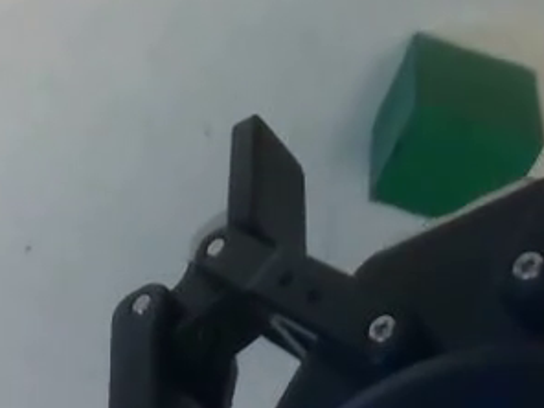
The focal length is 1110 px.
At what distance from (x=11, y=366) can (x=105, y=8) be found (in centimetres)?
22.2

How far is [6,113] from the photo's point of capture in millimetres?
470

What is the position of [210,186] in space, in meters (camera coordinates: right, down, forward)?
(-0.027, -0.008, 0.484)

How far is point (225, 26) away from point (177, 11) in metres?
0.019

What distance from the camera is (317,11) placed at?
0.423m

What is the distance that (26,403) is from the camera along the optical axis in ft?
1.933

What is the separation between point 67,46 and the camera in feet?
1.461

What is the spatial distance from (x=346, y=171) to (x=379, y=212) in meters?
0.026

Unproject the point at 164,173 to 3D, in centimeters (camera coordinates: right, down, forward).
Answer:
(-4.6, -1.3, 48.2)

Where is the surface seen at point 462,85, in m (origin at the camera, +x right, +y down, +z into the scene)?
(0.069, -0.043, 0.404)

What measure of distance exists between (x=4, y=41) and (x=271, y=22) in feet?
0.352

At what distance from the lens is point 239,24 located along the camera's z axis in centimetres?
43.0

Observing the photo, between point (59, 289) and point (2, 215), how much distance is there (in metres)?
0.049

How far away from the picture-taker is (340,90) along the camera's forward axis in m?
0.445

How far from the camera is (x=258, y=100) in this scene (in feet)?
1.482

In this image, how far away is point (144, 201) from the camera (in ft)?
1.616

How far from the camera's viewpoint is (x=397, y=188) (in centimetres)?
41.1

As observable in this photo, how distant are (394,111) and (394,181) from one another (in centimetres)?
2.9
